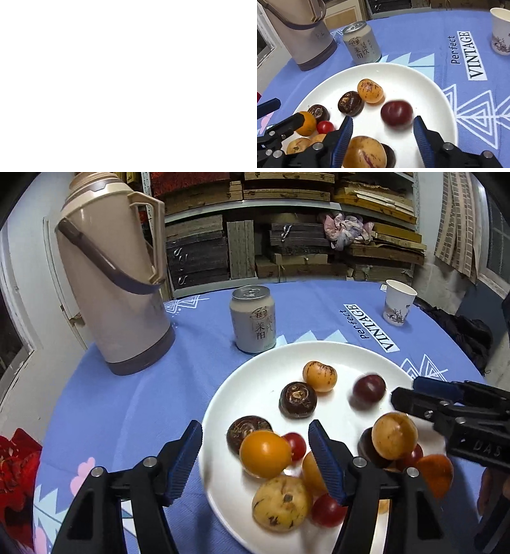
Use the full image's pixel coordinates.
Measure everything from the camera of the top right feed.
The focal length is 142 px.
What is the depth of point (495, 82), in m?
0.181
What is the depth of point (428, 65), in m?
0.256
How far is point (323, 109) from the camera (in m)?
0.217
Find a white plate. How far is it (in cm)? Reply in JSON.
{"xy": [431, 91], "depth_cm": 17.8}
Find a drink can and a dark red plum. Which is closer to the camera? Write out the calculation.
Drink can: pixel (361, 46), depth ≈ 27.4 cm
Dark red plum: pixel (396, 116), depth ≈ 15.7 cm
Depths: 15.7 < 27.4
Closer: dark red plum
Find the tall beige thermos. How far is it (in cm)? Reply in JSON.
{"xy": [295, 13], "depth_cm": 29.3}
